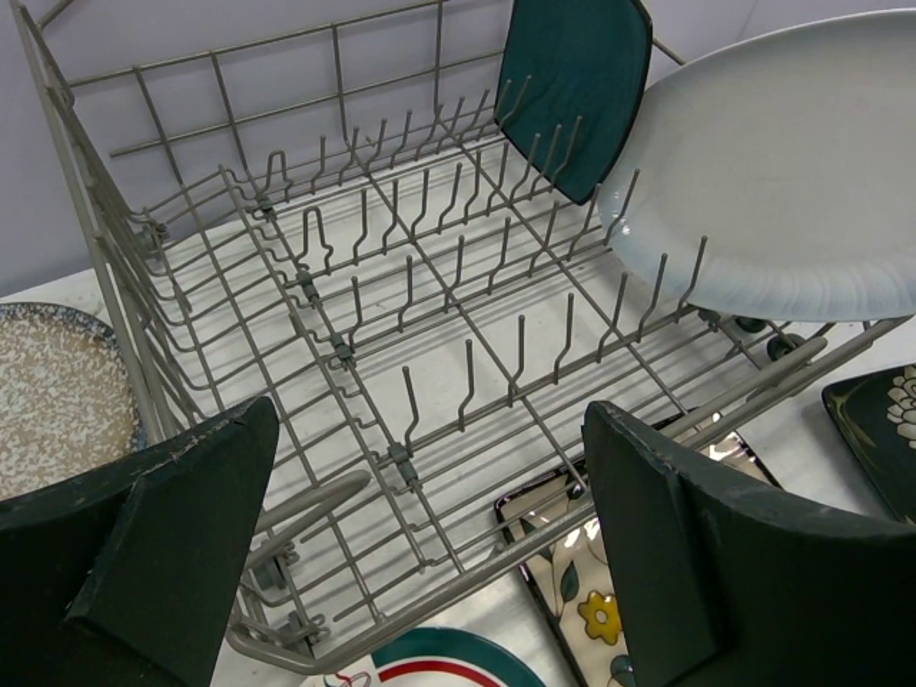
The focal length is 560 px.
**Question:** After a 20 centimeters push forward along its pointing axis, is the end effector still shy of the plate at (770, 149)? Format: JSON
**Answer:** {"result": true}

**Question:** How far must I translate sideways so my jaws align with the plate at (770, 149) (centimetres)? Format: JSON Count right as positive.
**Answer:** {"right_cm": 23.5}

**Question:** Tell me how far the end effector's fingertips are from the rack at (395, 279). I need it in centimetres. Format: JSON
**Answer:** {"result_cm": 40.1}

